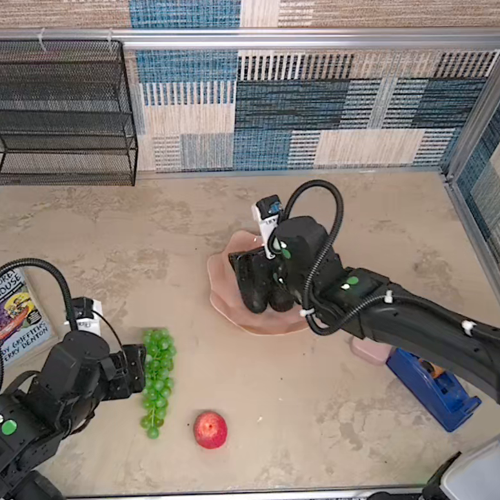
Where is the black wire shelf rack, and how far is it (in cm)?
(37, 113), 112.9 cm
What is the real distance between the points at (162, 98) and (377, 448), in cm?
81.7
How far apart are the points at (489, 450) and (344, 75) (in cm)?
77.7
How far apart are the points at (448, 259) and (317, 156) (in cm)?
39.3
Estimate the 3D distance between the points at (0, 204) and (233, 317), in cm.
64.6
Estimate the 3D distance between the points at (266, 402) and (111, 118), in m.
0.709
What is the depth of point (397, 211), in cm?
116.3
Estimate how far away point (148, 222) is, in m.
1.141
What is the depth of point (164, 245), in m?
1.110
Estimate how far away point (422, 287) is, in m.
1.027
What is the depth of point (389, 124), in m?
1.172
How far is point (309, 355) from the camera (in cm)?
93.3
